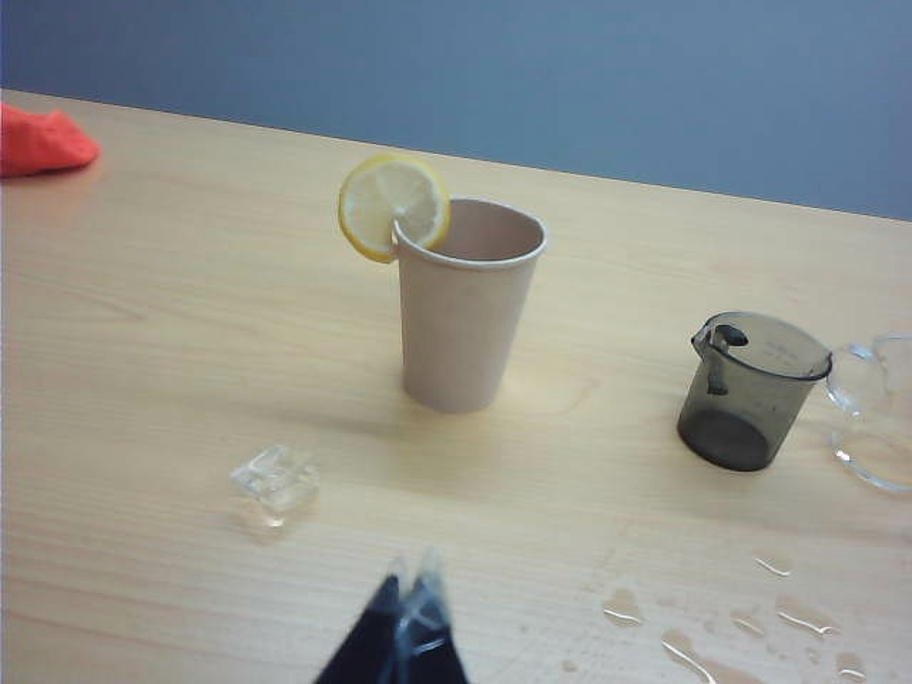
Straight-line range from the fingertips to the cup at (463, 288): 200 millimeters.
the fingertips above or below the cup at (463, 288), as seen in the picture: Below.
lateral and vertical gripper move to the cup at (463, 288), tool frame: Right: 5 millimeters / down: 37 millimeters.
